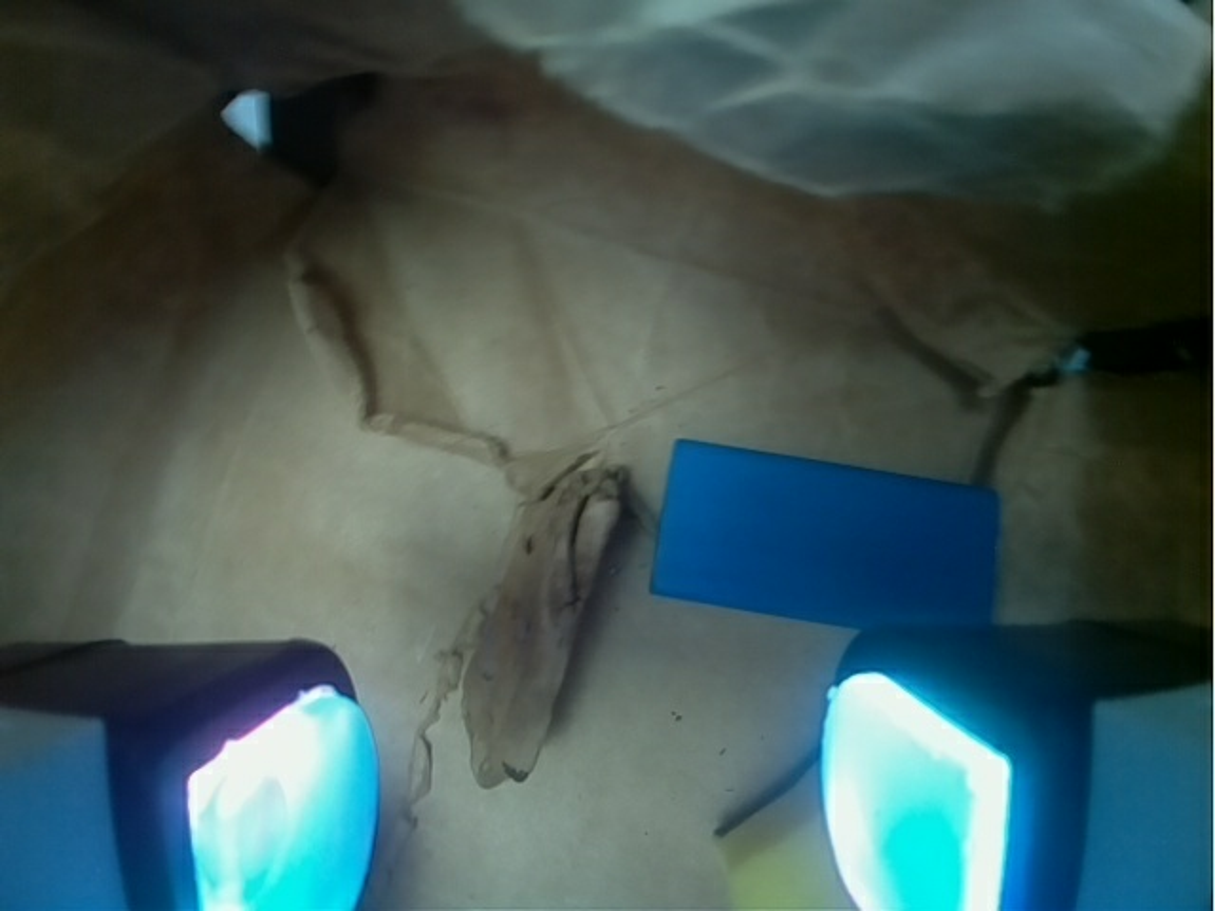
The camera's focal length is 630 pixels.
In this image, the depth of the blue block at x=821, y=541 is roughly 11.1 cm.
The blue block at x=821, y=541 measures 2.8 cm across.
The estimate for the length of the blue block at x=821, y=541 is 6.0 cm.
